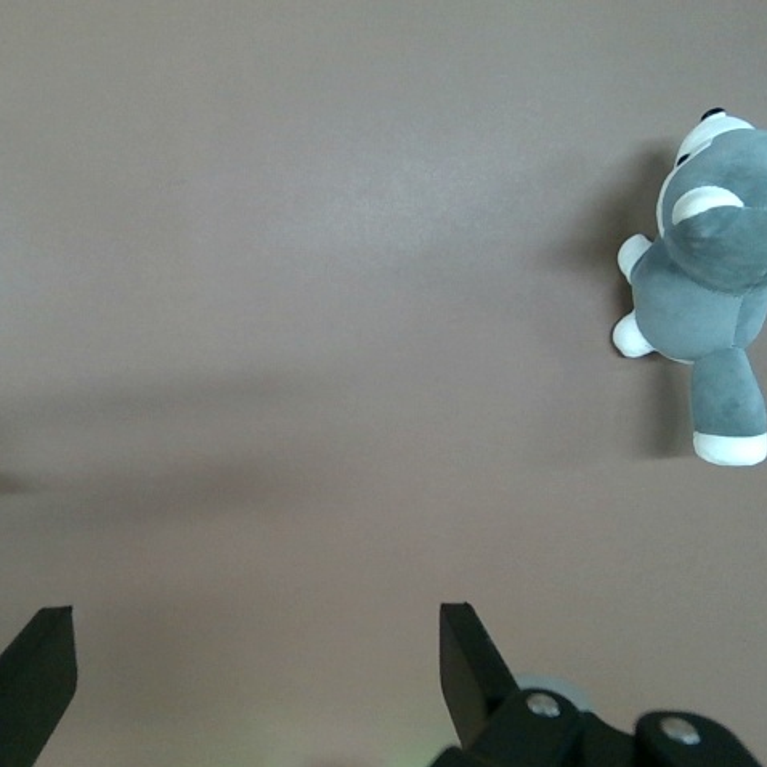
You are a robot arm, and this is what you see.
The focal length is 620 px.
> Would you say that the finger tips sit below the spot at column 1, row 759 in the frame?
no
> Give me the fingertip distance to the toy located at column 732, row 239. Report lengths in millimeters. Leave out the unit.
442
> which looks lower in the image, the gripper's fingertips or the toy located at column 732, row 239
the gripper's fingertips
